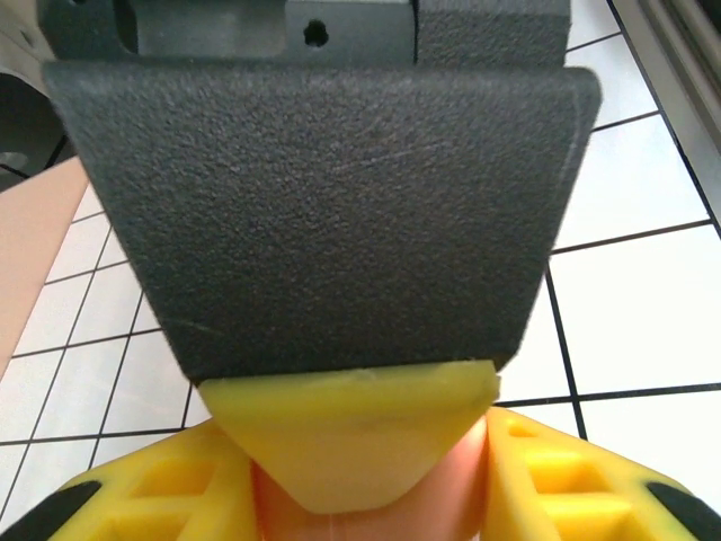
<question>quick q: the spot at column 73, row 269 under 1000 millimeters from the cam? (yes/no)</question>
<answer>yes</answer>
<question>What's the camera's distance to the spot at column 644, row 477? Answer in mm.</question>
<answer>65 millimeters</answer>
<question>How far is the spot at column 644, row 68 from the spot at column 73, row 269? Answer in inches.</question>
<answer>25.6 inches</answer>
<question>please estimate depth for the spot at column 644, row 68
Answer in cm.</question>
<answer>34.7 centimeters</answer>
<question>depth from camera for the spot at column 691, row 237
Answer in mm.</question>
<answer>273 millimeters</answer>
